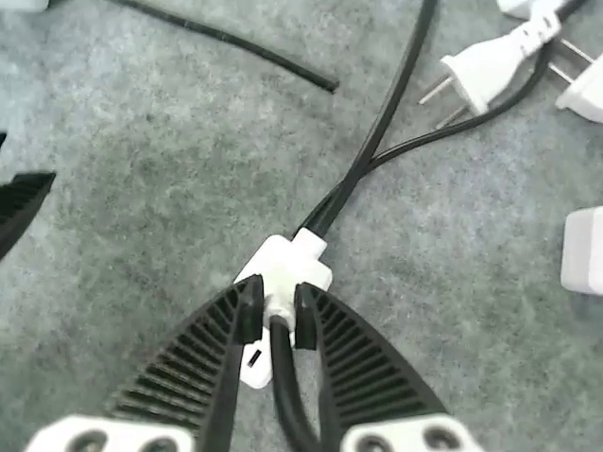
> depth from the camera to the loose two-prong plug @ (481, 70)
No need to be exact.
roughly 15 centimeters
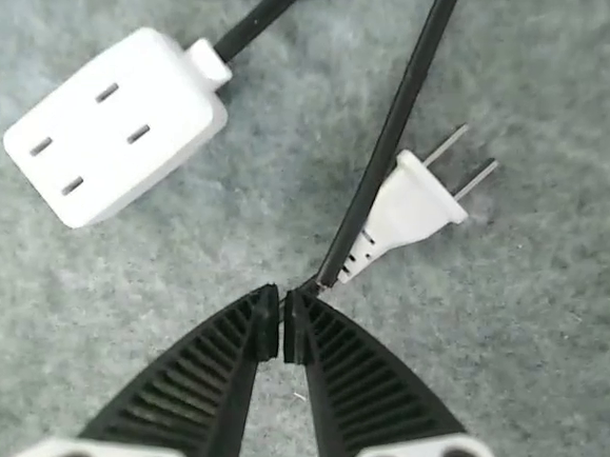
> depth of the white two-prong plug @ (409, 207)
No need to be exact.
roughly 13 centimeters
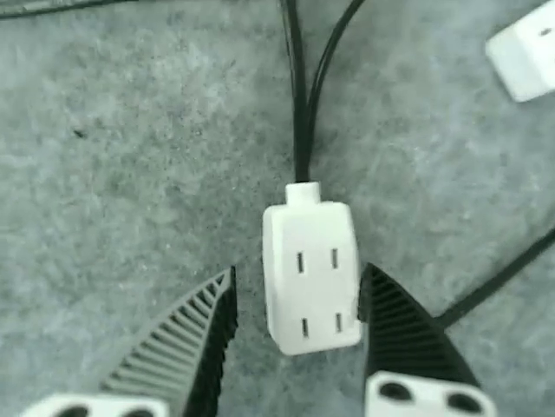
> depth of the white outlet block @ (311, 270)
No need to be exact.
roughly 13 centimeters
